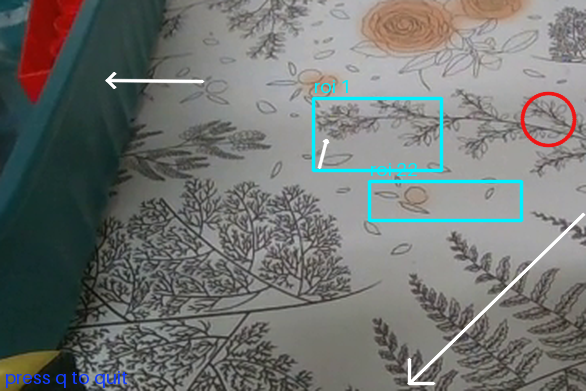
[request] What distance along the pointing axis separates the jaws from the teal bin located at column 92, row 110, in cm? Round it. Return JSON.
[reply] {"answer_cm": 10}
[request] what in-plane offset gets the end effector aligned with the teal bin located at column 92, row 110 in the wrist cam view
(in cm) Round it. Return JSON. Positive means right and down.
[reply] {"right_cm": -8, "down_cm": 0}
